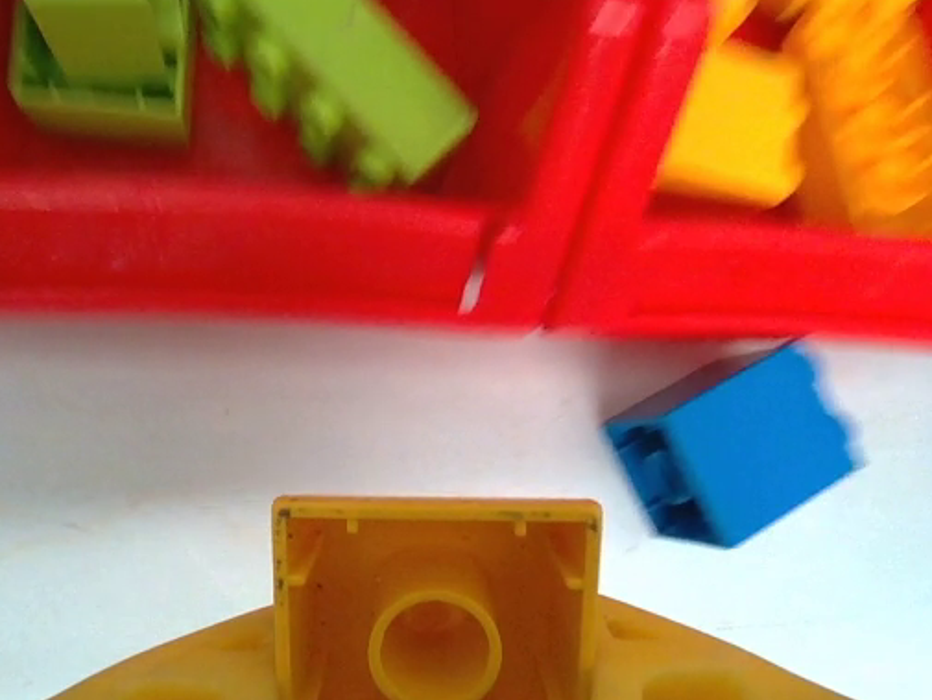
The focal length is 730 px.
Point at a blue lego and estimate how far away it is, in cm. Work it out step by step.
Location: (739, 444)
Edge pixels: (641, 499), (820, 400)
Size in pixels = √((820 − 641)² + (499 − 400)²) = 205 px
Actual size ≈ 4.6 cm
Depth = focal length × actual size / size in pixels = 730 × 4.6 / 205 = 16.4 cm
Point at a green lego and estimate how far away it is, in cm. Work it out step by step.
Location: (329, 58)
Edge pixels: (259, 105), (374, 0)
Size in pixels = √((374 − 259)² + (105 − 0)²) = 156 px
Actual size ≈ 3.4 cm
Depth = focal length × actual size / size in pixels = 730 × 3.4 / 156 = 15.9 cm
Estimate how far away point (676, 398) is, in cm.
16.5
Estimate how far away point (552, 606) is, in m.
0.073
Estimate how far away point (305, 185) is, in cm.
17.0
